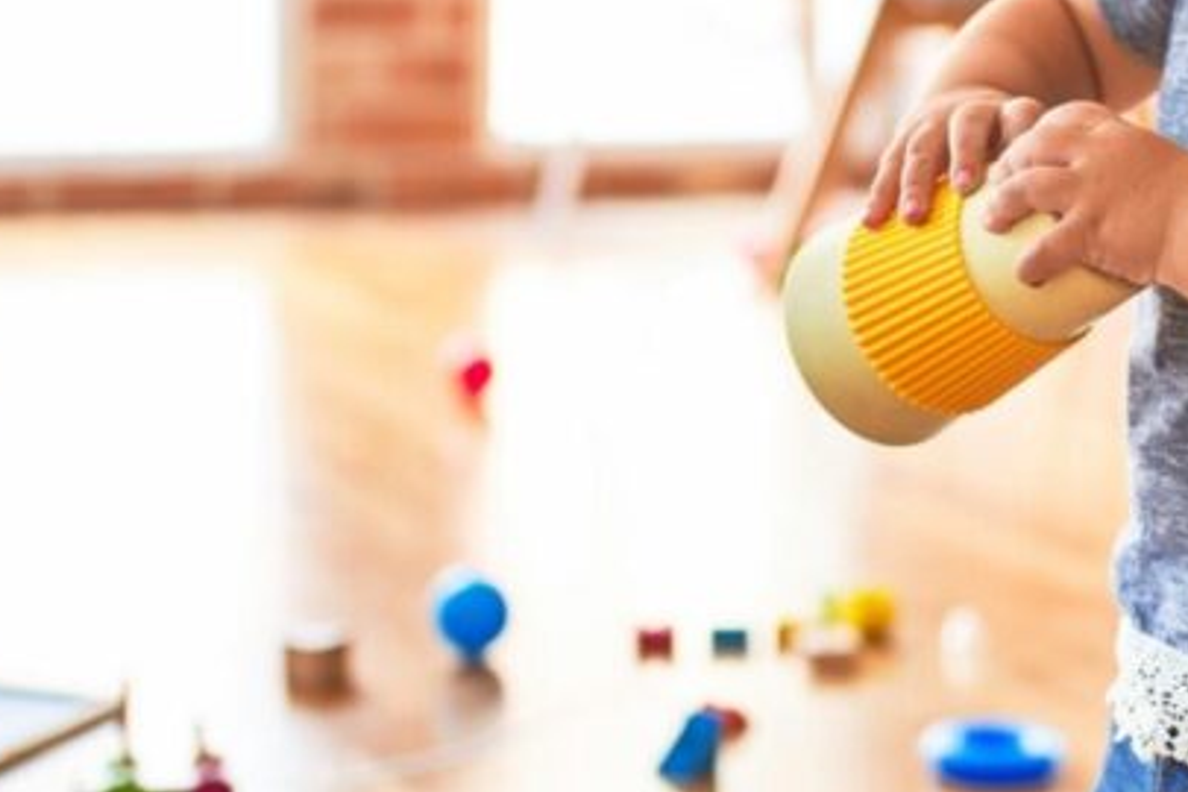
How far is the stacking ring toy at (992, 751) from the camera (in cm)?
220.1
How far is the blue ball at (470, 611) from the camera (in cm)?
239.6
